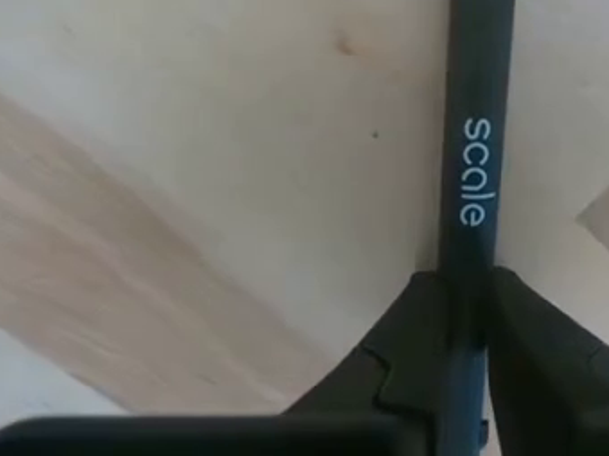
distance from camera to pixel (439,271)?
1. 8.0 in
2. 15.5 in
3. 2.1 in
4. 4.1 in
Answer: 4
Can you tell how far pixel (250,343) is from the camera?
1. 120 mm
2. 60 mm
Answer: 1
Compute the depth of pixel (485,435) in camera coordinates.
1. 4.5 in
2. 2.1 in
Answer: 1
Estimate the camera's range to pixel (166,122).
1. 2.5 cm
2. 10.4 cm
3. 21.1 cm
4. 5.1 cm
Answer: 2
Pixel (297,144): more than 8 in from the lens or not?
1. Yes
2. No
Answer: 2
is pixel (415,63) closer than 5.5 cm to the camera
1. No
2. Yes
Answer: 1
